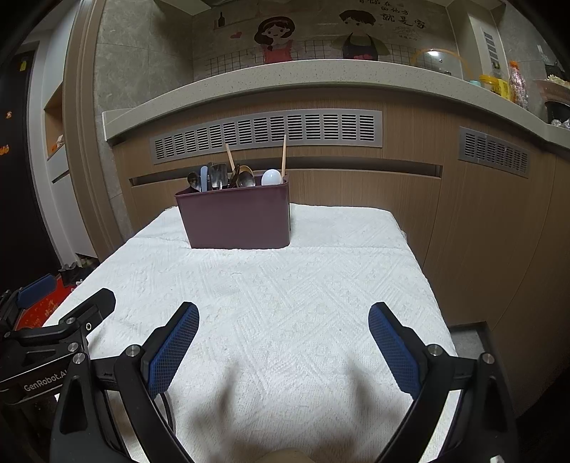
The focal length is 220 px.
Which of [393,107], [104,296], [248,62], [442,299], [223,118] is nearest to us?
[104,296]

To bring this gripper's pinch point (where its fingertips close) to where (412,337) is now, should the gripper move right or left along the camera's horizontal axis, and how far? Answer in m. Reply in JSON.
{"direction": "right", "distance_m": 0.053}

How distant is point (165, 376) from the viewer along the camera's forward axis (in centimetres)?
6.8

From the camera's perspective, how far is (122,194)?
0.59 meters

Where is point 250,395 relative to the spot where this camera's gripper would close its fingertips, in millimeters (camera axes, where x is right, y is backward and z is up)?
(-29, -19, -91)

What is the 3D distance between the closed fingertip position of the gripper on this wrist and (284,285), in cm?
14.5

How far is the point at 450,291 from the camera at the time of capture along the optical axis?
0.51 meters

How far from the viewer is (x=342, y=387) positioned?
14.8cm

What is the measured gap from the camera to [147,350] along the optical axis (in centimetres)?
6.8

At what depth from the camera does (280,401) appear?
14.2 centimetres

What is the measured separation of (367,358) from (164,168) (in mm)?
614

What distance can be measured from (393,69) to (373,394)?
1.613 ft

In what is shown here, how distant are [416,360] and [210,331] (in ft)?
0.68

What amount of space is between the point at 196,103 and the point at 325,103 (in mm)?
286

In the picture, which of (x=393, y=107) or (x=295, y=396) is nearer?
(x=295, y=396)

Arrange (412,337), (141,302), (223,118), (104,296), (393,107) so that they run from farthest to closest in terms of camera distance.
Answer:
1. (223,118)
2. (393,107)
3. (141,302)
4. (104,296)
5. (412,337)

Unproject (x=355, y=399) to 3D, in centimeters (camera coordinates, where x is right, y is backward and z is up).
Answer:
(5.7, -13.7, -12.7)

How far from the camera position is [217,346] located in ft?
0.64

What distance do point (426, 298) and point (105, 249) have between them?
84.9cm

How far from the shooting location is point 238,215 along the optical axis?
0.33m

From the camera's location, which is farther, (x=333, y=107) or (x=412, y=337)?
(x=333, y=107)

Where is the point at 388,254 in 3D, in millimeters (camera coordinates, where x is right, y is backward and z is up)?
(156, -302, -20)

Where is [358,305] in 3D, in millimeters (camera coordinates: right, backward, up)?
(84, -230, -72)

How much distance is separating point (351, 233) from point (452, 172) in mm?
293

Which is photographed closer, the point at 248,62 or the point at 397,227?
the point at 397,227

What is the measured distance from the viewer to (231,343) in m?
0.20

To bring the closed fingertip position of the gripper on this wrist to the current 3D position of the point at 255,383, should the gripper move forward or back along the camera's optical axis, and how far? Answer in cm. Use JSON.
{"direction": "forward", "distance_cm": 2.9}
